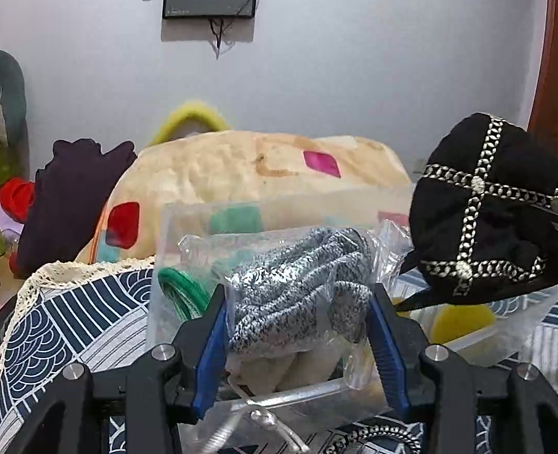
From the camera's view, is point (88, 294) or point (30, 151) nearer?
point (88, 294)

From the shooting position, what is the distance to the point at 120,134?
1.343 meters

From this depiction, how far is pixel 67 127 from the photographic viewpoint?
4.107ft

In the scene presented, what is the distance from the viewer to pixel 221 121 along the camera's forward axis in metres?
1.394

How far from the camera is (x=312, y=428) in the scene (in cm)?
14.9

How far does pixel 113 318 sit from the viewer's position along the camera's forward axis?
0.749 feet

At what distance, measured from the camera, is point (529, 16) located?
1268mm

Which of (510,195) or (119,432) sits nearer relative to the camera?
(510,195)

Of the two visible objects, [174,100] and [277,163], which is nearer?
[277,163]

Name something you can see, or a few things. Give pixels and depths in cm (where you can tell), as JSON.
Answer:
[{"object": "blue patterned bedspread", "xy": [58, 338], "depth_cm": 20.5}, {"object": "beige blanket", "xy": [248, 166], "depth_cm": 66.4}, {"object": "yellow sponge", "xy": [462, 316], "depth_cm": 18.3}, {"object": "green knit cloth", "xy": [180, 285], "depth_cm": 14.3}, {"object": "clear plastic bin", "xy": [260, 219]}]

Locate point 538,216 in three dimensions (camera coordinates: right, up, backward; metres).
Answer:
(0.123, 0.003, -0.115)

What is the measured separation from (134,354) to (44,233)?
48.2cm

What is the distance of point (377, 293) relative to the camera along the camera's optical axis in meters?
0.106

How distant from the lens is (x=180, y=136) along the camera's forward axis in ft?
4.555

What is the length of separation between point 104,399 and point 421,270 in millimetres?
136

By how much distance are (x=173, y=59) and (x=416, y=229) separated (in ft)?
4.616

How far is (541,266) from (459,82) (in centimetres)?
185.8

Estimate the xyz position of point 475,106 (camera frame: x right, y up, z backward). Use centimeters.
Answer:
(120.5, 73.9, -159.1)
